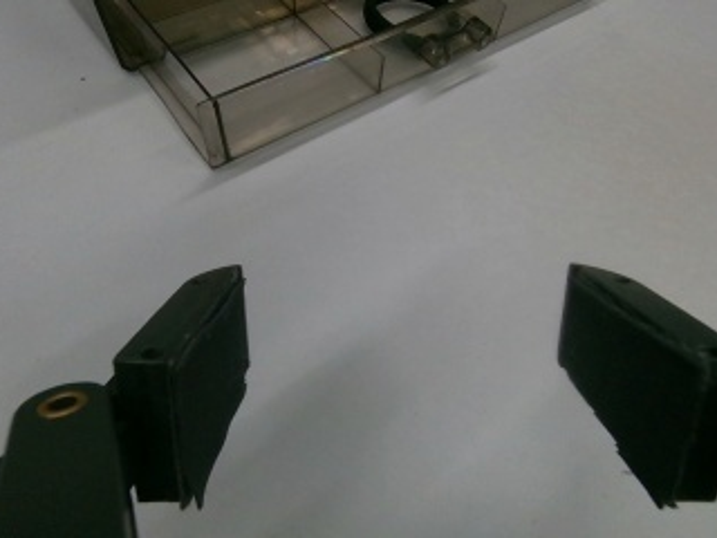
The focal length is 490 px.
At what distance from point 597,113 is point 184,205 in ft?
0.583

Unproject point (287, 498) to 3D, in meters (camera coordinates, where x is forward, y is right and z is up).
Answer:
(0.125, -0.018, -0.059)

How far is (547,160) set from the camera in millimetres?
196

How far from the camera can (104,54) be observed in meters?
0.214

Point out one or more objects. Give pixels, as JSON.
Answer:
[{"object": "box", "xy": [247, 79]}]

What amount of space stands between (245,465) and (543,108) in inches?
7.30

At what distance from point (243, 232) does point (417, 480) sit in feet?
0.318

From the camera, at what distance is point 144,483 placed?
2.74 inches

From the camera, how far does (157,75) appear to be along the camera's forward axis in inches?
8.02

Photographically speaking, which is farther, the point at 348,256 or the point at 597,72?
the point at 597,72

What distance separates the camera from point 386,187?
183 mm

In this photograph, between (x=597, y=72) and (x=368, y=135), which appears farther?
(x=597, y=72)

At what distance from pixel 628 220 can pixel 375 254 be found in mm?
97

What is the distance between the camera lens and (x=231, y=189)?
0.583 feet

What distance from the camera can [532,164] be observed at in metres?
0.194

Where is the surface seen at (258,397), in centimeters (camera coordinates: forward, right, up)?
(13.8, -2.8, -3.7)

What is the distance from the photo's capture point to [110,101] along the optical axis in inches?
7.82
